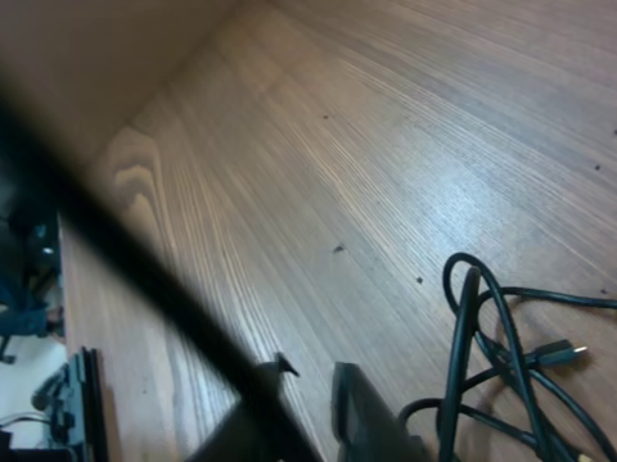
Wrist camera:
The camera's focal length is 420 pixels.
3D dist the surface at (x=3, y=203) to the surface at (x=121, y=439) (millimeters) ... 2072
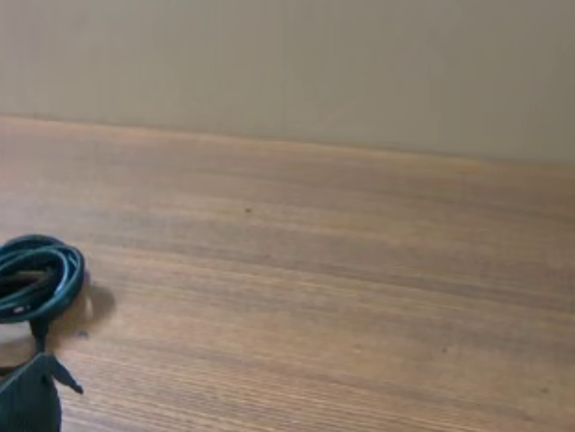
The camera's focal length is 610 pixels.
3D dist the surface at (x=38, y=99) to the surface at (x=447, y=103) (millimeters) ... 479
